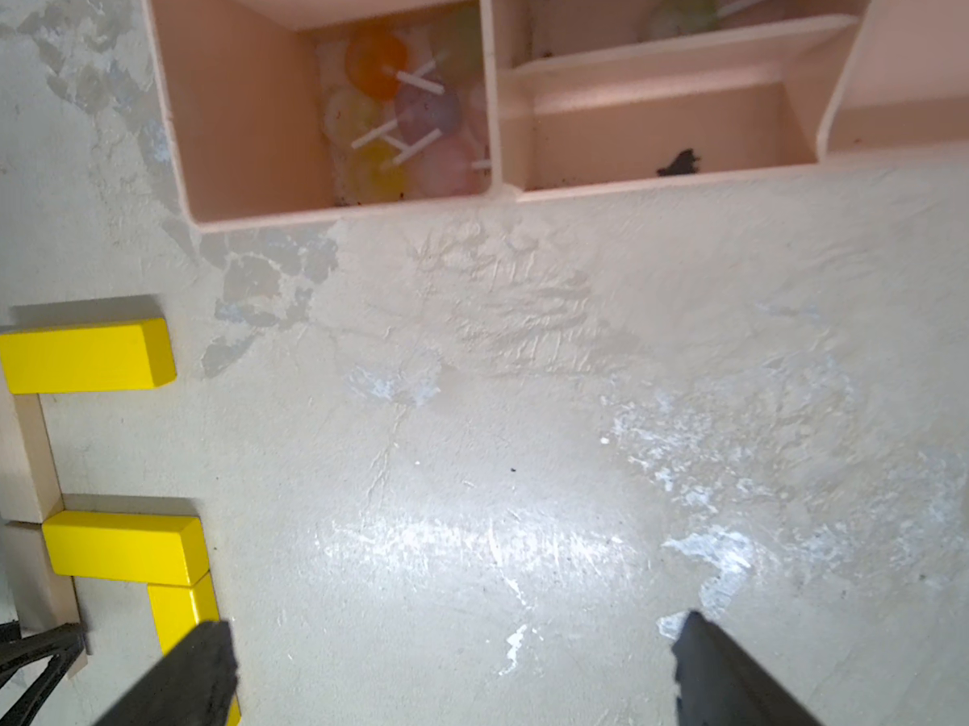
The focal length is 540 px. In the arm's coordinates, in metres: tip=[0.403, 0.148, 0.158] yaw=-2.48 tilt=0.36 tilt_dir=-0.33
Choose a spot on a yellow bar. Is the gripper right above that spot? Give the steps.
Yellow bar: pixel (93, 356)
Spot straight below the gripper: (525, 429)
Error right in the picture ≈ -0.208 m
Error up in the picture ≈ 0.023 m
Picture right, in the arm's axes = (cos(yaw), sin(yaw)) = (cos(-2.48), sin(-2.48)) = (-0.789, -0.614)
Picture up, in the arm's axes = (-sin(yaw), cos(yaw)) = (0.614, -0.789)
Move = error right × picture right + error up × picture up = -0.208 × (-0.789, -0.614) + 0.023 × (0.614, -0.789) = (0.178, 0.110) m
Target = tip + move = (0.403, 0.148) + (0.178, 0.110) = (0.581, 0.258) m
Length of the move = √(0.178² + 0.110²) = 0.209 m
Lined up (within 0.02 m)? 0.209 ≥ 0.02, so no
